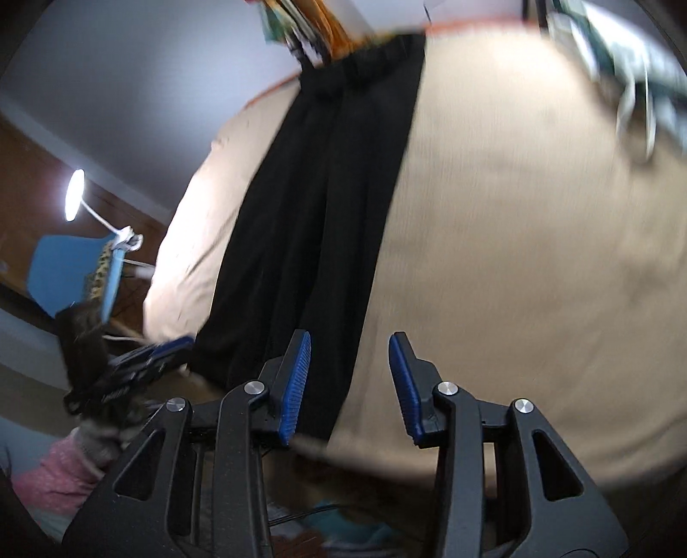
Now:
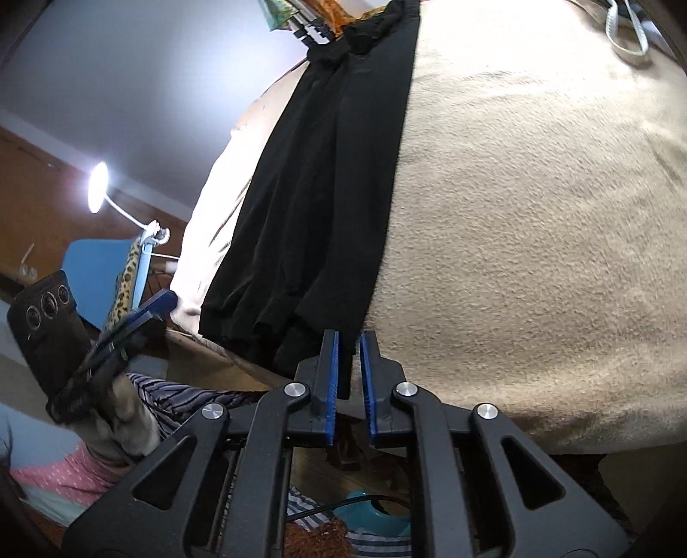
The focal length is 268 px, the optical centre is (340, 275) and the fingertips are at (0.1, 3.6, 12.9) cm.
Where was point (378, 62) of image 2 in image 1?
[377, 106]
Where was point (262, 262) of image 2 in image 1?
[253, 312]
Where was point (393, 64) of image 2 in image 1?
[392, 109]
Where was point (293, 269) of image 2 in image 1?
[284, 323]
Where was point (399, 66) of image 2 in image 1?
[398, 112]
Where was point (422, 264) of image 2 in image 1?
[410, 324]
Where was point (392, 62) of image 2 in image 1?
[392, 110]
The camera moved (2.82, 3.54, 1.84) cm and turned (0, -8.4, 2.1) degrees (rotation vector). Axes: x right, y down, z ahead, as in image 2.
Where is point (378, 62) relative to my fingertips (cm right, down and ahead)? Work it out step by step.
Same point in image 1: (377, 106)
Lens distortion: too large to triangulate
Depth by eye ≈ 20.5 cm
Right of the camera ≈ 3.8 cm
Down from the camera ≈ -21.8 cm
Offset = (right, down, depth) - fingertips = (3.8, -21.8, 20.5) - (0.1, 3.6, 12.9) = (3.7, -25.4, 7.6) cm
If I closed now, would that point be between the fingertips? no
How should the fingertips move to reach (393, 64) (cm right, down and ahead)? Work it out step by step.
Same point in image 1: (392, 109)
Lens distortion: too large to triangulate
Depth by eye ≈ 19.6 cm
Right of the camera ≈ 5.2 cm
Down from the camera ≈ -20.6 cm
Offset = (right, down, depth) - fingertips = (5.2, -20.6, 19.6) - (0.1, 3.6, 12.9) = (5.1, -24.2, 6.7) cm
If I closed now, would that point be between the fingertips? no
